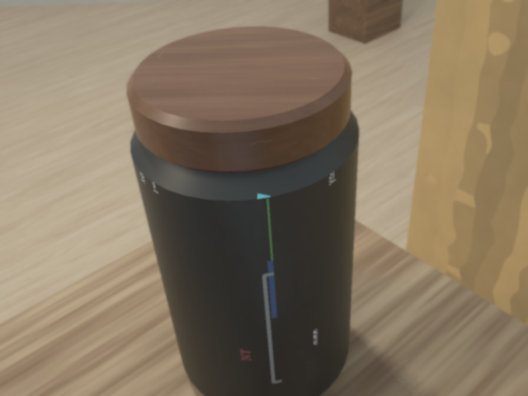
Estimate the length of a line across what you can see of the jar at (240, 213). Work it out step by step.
True span ≈ 6.1 cm
Edges: (146, 220), (355, 206)
Span in pixels = √((355 − 146)² + (220 − 206)²) = 209 px
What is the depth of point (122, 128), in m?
2.194
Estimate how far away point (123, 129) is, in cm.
218.9
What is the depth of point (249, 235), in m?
0.148
